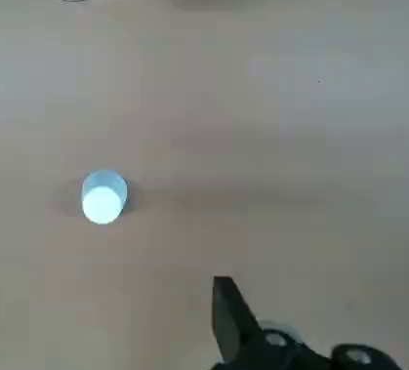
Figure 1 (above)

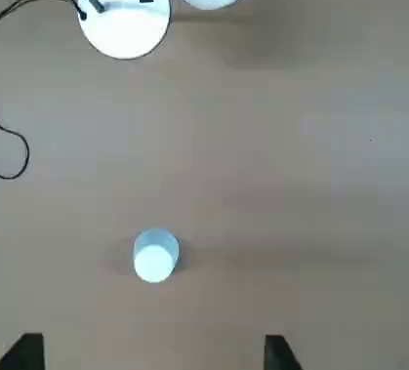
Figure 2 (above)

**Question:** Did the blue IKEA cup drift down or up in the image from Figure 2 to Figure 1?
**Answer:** up

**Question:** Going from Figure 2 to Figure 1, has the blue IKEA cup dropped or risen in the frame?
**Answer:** risen

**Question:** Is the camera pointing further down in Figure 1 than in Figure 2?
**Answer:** yes

